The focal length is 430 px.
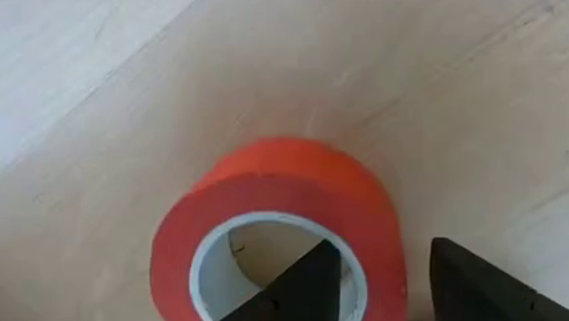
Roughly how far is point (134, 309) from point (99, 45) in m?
0.077

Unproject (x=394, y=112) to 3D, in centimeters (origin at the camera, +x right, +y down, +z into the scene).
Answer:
(2.7, -1.2, 10.3)

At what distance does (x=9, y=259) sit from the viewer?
0.442 feet

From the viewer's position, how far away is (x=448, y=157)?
10.5 centimetres

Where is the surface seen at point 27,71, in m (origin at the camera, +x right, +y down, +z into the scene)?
(-0.061, -0.021, 0.113)

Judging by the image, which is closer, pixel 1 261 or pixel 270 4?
pixel 270 4

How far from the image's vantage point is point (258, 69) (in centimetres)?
10.5

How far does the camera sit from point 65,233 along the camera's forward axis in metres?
0.129

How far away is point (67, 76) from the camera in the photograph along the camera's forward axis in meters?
0.112

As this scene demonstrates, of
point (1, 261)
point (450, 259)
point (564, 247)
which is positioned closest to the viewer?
point (450, 259)

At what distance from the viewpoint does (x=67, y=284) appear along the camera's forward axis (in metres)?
0.135

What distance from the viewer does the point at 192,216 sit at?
101 mm

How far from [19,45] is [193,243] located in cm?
6.2

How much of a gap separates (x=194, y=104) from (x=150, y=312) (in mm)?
68

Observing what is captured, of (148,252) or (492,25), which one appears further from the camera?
(148,252)

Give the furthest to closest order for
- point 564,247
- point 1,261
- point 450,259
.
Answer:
point 1,261 > point 564,247 > point 450,259

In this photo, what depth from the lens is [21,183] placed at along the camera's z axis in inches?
4.91

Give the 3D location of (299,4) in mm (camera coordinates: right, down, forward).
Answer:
(4, -35, 98)

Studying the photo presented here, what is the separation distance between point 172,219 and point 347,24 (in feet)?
0.197

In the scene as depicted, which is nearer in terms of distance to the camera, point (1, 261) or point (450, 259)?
point (450, 259)

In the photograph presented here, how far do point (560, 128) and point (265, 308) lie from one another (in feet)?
0.273

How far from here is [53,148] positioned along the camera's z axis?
12.0 cm

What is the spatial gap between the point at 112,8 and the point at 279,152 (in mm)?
50
